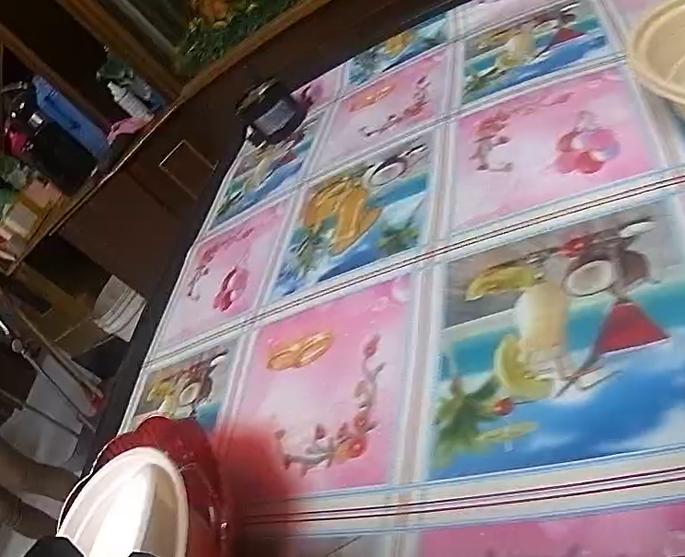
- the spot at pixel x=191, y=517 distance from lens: 227 mm.
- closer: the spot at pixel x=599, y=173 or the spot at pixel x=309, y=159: The spot at pixel x=599, y=173.
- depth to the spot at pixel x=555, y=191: 300 mm.
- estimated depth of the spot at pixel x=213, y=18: 1381 mm.
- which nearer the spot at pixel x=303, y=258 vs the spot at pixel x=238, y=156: The spot at pixel x=303, y=258.
